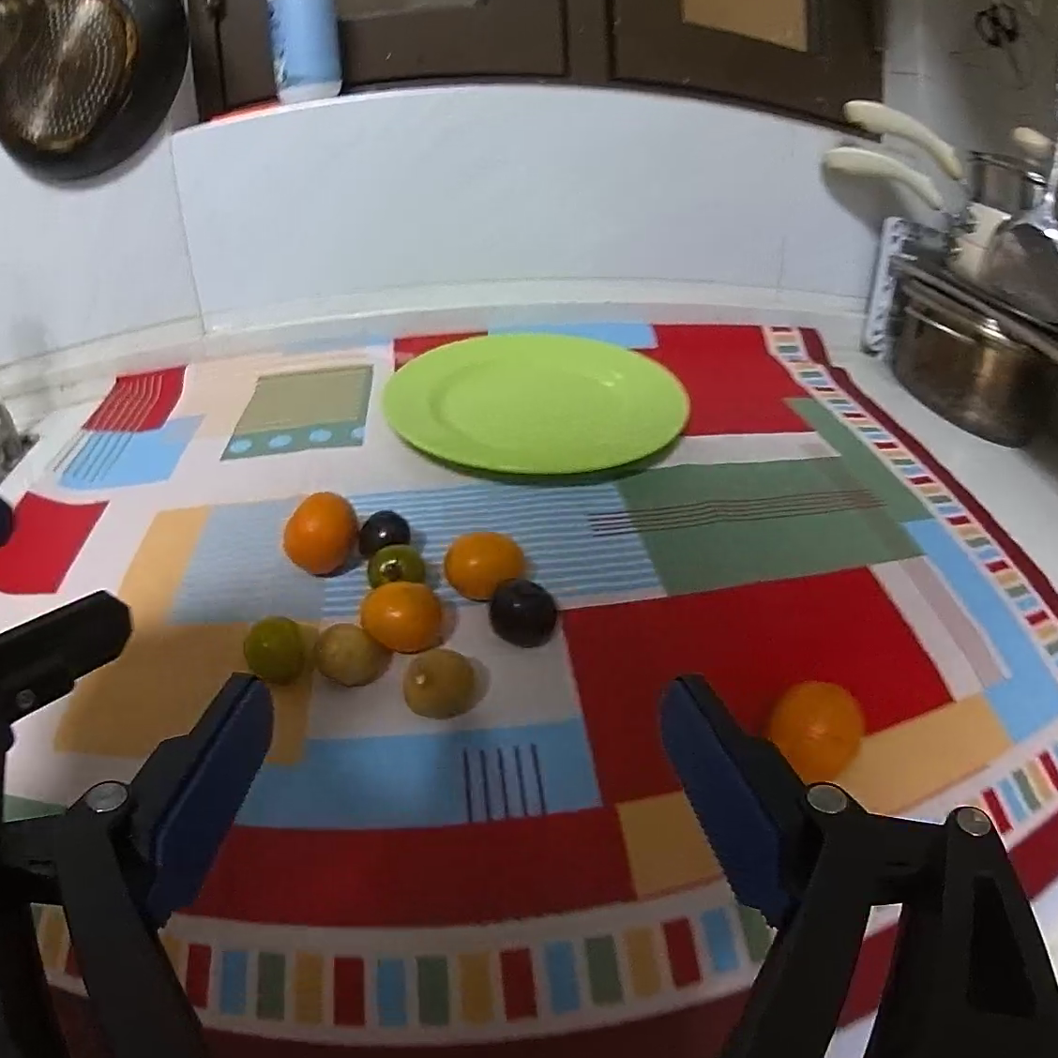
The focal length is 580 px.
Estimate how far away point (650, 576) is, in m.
0.278
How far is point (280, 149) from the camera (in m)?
0.406
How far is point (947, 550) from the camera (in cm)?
27.4
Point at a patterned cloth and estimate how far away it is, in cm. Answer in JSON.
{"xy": [739, 622], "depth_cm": 25.1}
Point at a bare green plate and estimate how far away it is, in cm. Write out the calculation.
Position in the image: (534, 406)
Edges: (382, 405), (689, 405)
Size in pixels = 689 - 382 = 307 px
True size: about 21.7 cm
Distance from the camera = focal length * true size / size in pixels = 580 * 21.7 / 307 = 41.0 cm
